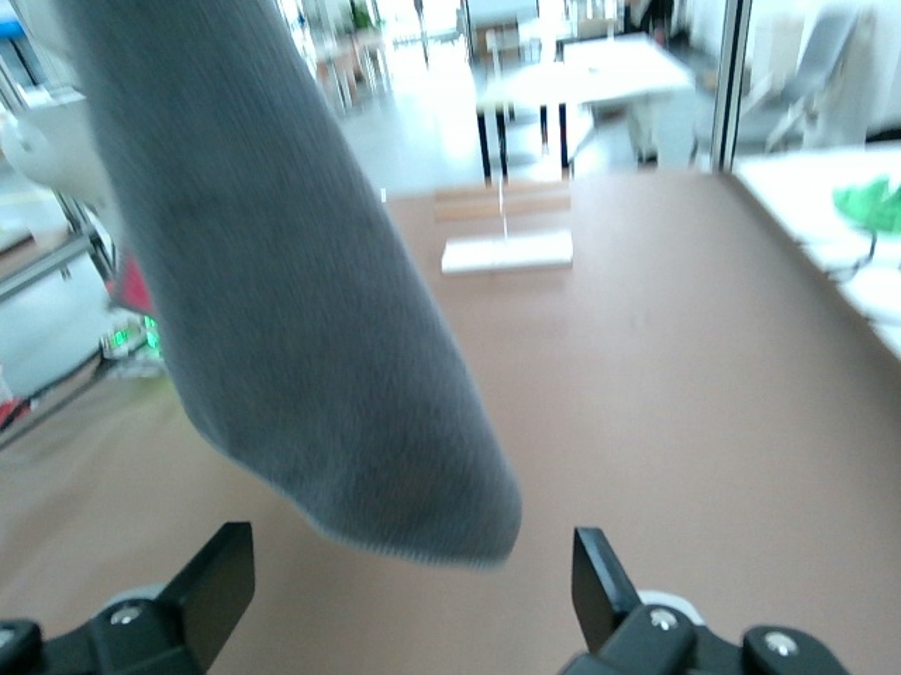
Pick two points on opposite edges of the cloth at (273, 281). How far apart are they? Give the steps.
Physical span ≈ 7.8 cm
Edges: (162, 334), (393, 226)
Span in pixels = √((393 − 162)² + (334 − 226)²) = 255 px
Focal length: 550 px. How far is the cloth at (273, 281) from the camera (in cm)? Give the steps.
Distance from the camera = focal length × physical span / span in pixels = 550 × 7.8 / 255 = 16.8 cm
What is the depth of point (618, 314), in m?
0.779
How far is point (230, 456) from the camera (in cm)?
18.1
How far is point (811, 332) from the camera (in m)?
0.678
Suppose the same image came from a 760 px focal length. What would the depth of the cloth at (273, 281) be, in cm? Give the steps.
Distance from the camera = focal length × physical span / span in pixels = 760 × 7.8 / 255 = 23.2 cm
